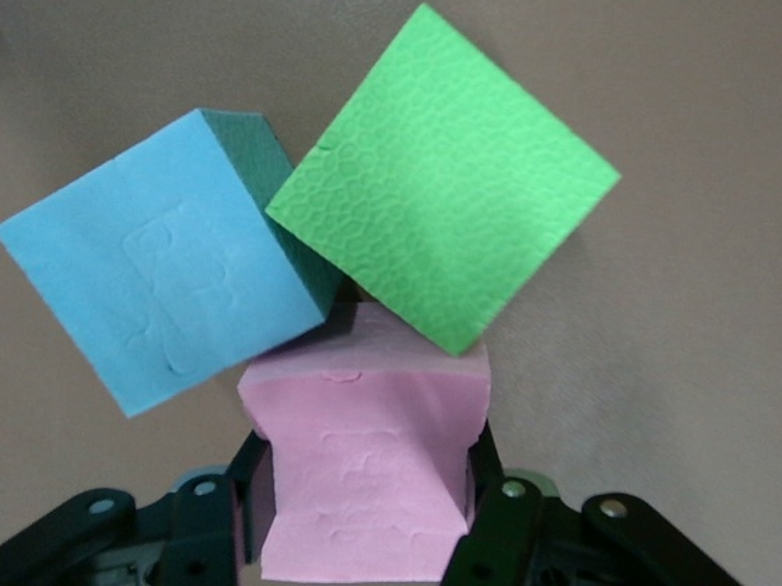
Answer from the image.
**What's the minimum gripper opening that fits around the green block at (445, 183), in inches?**
Approximately 2.3 inches.

**distance camera the pink block at (370, 414)
Give it in inches.**
I'd estimate 5.2 inches.

